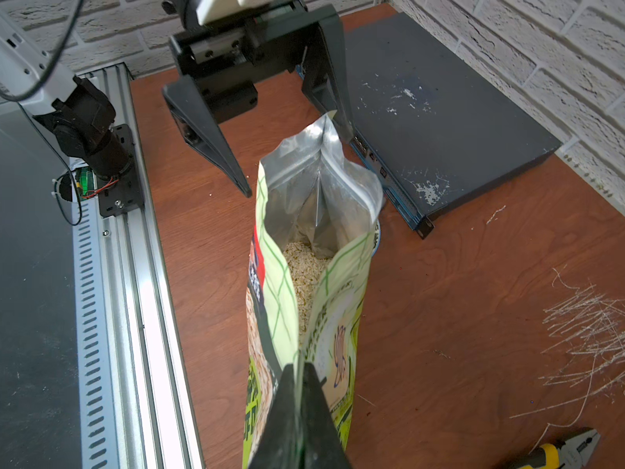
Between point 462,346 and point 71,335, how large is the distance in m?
0.545

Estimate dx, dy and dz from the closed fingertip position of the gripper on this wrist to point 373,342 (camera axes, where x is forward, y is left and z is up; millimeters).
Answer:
(269, -85, -88)

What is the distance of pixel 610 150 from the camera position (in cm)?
46.6

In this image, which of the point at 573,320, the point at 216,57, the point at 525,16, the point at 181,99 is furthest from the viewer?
the point at 525,16

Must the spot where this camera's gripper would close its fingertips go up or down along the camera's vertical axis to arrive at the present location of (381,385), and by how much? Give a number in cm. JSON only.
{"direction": "down", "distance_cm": 13.1}

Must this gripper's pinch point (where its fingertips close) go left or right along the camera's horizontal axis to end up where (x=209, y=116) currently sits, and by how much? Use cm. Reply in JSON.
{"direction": "left", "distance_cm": 6.8}

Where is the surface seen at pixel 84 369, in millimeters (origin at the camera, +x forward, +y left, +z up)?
(344, 308, -170)

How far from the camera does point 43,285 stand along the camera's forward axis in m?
0.389

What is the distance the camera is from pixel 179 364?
1.146 ft

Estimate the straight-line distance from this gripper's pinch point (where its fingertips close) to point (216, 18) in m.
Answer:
0.213

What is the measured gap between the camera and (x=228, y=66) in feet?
0.659

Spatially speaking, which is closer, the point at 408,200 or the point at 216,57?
the point at 216,57

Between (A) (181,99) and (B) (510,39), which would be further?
(B) (510,39)

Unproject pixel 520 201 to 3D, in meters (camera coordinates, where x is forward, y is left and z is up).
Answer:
(0.465, -0.357, 0.052)

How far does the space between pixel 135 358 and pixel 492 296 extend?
511mm

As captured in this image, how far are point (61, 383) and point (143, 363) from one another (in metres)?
0.104

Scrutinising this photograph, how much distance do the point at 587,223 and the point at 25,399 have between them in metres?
0.860

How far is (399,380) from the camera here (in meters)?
0.347

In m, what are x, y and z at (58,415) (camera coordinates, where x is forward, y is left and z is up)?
(0.321, 0.322, -0.214)

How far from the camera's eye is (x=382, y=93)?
0.514 meters

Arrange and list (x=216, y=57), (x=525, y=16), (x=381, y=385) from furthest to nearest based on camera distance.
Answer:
(x=525, y=16) > (x=381, y=385) > (x=216, y=57)

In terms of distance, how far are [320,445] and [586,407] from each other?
18.10 inches

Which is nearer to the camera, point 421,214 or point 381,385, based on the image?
point 381,385

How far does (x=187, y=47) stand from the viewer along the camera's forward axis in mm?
178

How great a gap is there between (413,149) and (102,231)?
540mm

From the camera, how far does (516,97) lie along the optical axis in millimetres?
560

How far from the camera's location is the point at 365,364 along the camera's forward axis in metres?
0.353
